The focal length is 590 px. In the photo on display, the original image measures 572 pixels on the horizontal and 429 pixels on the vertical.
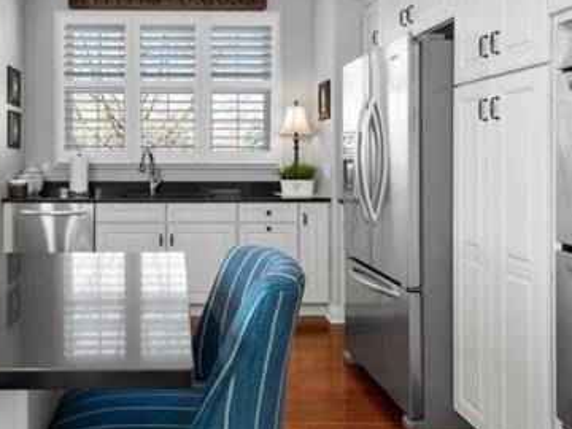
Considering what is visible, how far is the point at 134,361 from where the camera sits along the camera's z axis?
2.92ft

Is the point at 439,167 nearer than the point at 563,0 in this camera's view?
No

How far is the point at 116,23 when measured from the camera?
4.59 meters

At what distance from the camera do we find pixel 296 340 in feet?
13.1

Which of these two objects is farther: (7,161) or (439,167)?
(7,161)

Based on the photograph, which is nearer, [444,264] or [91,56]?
[444,264]

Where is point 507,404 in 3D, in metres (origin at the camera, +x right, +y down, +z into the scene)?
(0.74, 0.65, 2.35)

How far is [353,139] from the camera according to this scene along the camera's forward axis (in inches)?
130

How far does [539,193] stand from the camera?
2.09 metres

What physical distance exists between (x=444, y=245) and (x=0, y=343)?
7.17 feet

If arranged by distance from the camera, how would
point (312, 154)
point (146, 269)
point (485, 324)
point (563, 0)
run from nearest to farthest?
point (146, 269), point (563, 0), point (485, 324), point (312, 154)

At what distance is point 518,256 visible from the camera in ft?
7.32

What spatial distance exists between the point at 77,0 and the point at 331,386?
11.4 feet

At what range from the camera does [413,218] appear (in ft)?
9.06

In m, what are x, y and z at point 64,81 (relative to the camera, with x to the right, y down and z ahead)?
(-1.83, -1.09, 4.57)

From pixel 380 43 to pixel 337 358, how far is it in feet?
6.13

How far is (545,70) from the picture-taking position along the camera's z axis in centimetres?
203

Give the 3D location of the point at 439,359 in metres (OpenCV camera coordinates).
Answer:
(0.64, 0.62, 2.86)

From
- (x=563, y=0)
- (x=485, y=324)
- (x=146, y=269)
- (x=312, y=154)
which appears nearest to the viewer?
(x=146, y=269)

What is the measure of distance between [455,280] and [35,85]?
357 cm

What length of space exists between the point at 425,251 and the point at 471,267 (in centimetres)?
26

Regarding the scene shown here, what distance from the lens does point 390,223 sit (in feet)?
9.61

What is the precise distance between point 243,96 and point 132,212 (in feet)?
4.66
